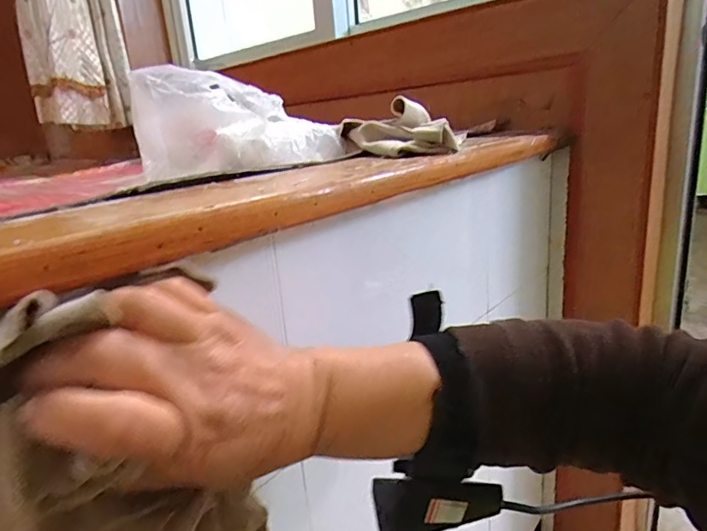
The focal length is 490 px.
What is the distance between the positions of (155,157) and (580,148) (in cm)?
52.5

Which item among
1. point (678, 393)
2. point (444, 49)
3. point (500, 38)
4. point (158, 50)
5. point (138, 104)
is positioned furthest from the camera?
point (158, 50)

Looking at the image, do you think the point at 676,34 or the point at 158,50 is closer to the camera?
the point at 676,34

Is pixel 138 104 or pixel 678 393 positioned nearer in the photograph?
pixel 678 393

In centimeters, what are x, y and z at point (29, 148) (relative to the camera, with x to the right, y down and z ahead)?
(-142.4, -51.4, 213.5)

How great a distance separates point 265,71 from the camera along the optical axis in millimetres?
879

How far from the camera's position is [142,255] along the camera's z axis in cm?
21.4

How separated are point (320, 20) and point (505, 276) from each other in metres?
0.765

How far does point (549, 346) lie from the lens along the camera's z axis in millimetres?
259

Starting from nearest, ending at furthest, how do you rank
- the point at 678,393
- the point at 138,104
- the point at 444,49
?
the point at 678,393 < the point at 138,104 < the point at 444,49

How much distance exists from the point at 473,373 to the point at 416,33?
643mm

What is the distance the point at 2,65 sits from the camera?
6.249ft

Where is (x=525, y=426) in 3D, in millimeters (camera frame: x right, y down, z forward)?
(92, 86, 261)

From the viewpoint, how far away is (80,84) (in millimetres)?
1265

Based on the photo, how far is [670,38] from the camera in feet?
2.591

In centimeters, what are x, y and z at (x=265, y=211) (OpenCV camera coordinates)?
(-4.7, -2.9, 26.2)

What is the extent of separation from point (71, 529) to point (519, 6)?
0.689 metres

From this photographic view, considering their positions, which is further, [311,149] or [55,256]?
[311,149]

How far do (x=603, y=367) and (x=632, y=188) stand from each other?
487 millimetres

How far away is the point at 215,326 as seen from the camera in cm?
21.7

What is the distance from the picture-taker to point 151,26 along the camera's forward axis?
56.52 inches

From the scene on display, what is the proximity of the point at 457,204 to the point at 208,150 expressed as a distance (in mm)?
371

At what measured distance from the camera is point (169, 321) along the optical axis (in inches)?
7.85
